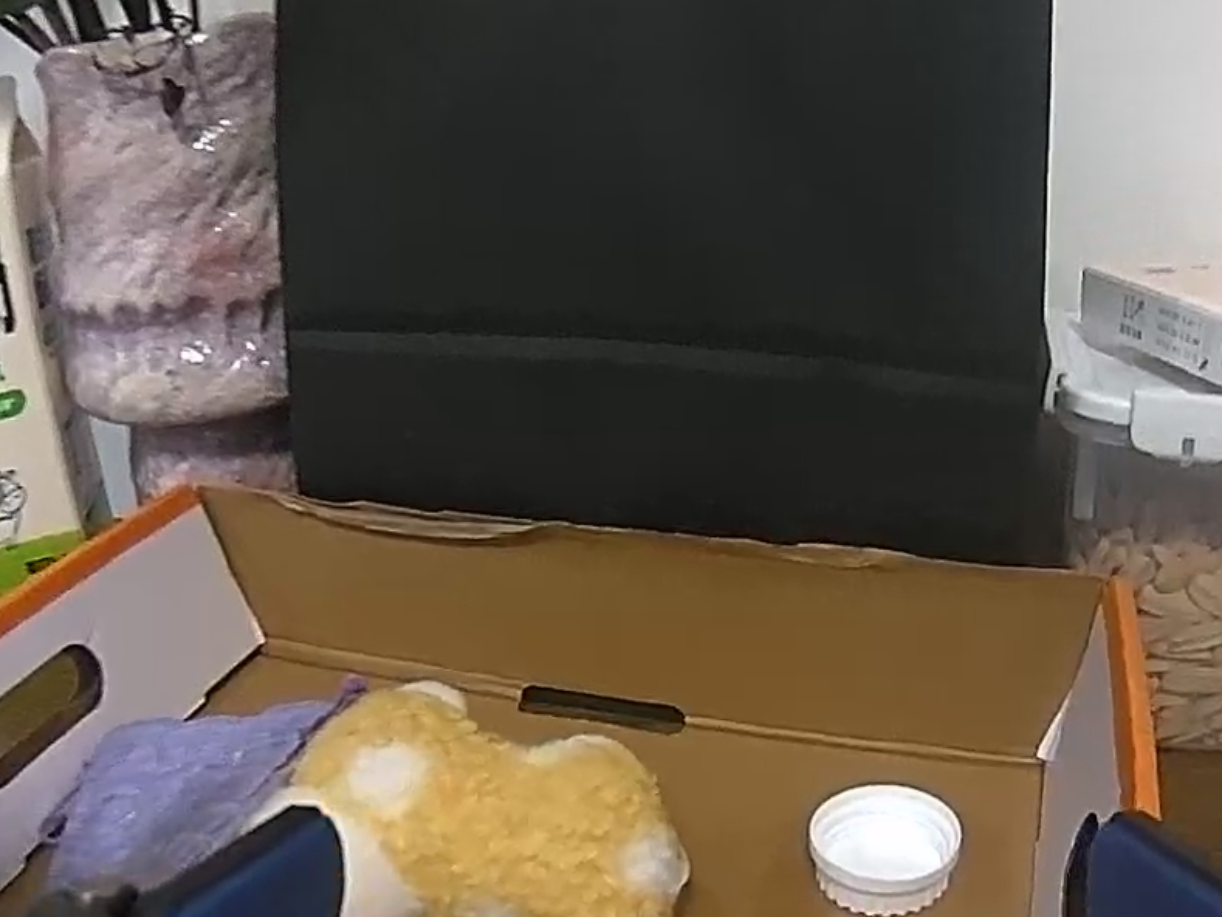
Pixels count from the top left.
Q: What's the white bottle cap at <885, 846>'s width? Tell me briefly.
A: 4.0cm wide.
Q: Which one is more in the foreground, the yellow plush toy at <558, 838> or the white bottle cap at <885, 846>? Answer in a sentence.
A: It looks like the yellow plush toy is nearer.
